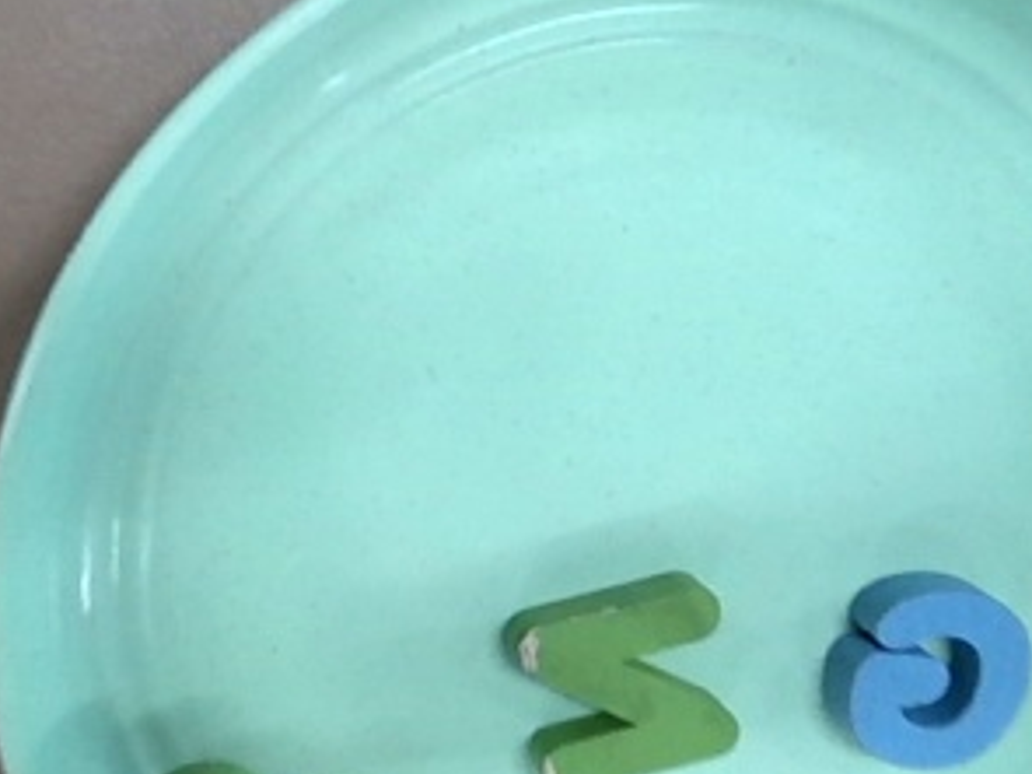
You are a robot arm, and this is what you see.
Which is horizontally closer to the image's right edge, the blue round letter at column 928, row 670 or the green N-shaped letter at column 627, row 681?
The blue round letter.
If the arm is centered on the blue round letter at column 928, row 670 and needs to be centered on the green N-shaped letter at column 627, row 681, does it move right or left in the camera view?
Left.
